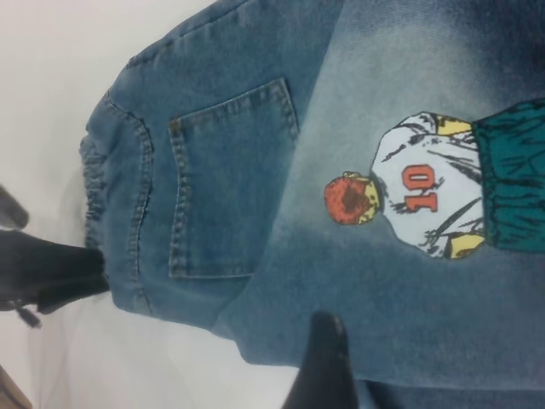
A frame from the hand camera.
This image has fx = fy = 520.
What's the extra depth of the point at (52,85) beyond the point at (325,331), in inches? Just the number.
16.3
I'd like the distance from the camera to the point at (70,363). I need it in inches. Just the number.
22.6
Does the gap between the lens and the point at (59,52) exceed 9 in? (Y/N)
Y
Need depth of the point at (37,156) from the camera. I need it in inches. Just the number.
21.9
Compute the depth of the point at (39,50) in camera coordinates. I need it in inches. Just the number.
21.4
